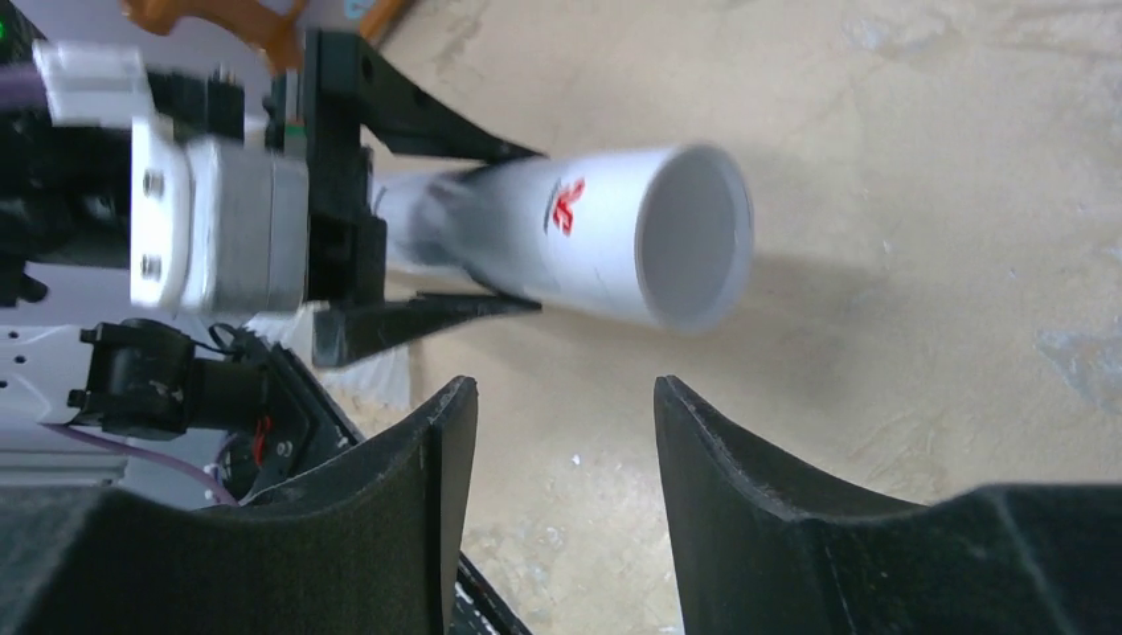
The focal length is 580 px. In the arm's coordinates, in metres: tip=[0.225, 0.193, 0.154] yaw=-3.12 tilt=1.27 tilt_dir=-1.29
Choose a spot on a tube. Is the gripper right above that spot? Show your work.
Tube: pixel (601, 234)
Going straight down, the gripper lands at: (773, 430)
Gap right in the image ≈ -0.015 m
Gap up in the image ≈ 0.060 m
Image right, in the arm's axes = (cos(yaw), sin(yaw)) = (cos(-3.12), sin(-3.12)) = (-1.000, -0.022)
Image up, in the arm's axes = (-sin(yaw), cos(yaw)) = (0.022, -1.000)
Move = gap right × image right + gap up × image up = -0.015 × (-1.000, -0.022) + 0.060 × (0.022, -1.000) = (0.016, -0.060) m
New position = tip + move = (0.225, 0.193) + (0.016, -0.060) = (0.241, 0.133) m
Length of the move = √(0.016² + (-0.060)²) = 0.062 m
Lined up (within 0.02 m)? 0.062 ≥ 0.02, so no
